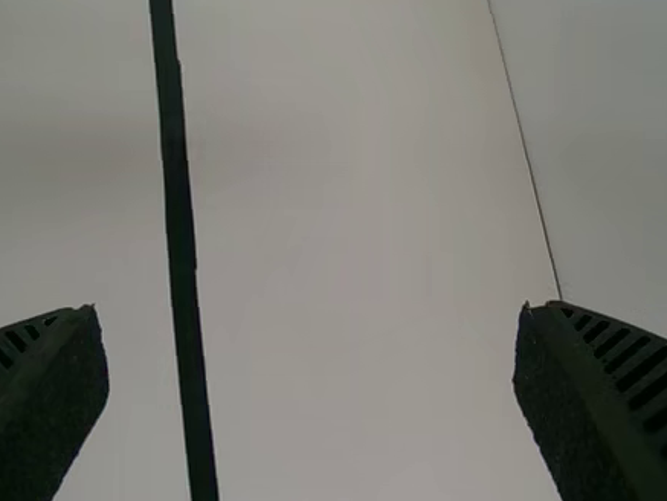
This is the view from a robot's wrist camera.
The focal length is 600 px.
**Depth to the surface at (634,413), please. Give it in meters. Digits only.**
0.079

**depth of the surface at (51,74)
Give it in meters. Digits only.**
0.465

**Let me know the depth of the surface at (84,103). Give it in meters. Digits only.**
0.464

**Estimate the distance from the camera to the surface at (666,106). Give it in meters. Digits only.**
0.407

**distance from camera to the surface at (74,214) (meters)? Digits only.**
0.435

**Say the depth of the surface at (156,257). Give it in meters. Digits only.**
0.439

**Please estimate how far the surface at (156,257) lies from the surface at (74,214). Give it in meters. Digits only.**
0.065

